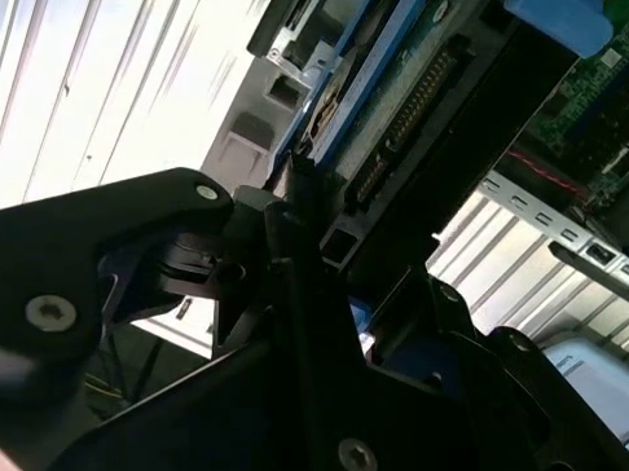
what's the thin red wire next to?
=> a green circuit board
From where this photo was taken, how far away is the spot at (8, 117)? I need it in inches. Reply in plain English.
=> The camera sees the spot at (8, 117) at a depth of 19.2 inches.
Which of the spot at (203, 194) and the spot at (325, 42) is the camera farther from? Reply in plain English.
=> Of the spot at (203, 194) and the spot at (325, 42), the one farther from the camera is the spot at (325, 42).
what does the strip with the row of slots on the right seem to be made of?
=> metal
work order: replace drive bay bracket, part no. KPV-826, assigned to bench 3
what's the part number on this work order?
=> the part number is KPV-826.
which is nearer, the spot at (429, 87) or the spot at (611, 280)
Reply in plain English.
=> When the spot at (429, 87) and the spot at (611, 280) are compared by distance to the camera, the closer is the spot at (429, 87).
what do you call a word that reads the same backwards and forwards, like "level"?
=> it's called a palindrome.
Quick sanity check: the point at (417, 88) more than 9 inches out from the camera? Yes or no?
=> no
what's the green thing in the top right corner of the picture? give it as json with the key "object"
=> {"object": "circuit board"}
